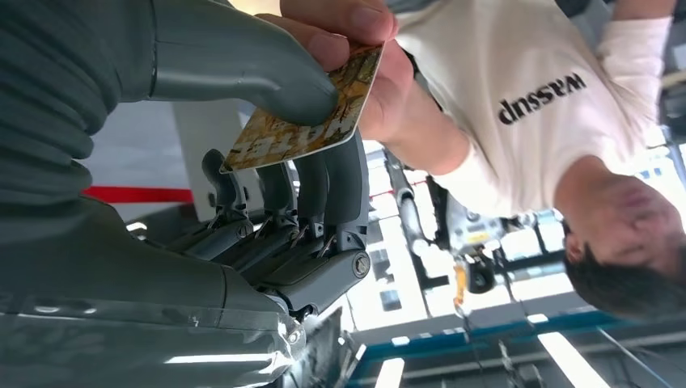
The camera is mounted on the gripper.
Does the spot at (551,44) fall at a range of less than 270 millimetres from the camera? no
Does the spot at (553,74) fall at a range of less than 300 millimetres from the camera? no
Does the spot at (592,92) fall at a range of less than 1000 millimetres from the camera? yes
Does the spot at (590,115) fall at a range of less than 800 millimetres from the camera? yes
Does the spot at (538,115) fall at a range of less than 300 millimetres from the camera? no
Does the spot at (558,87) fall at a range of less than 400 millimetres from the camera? no
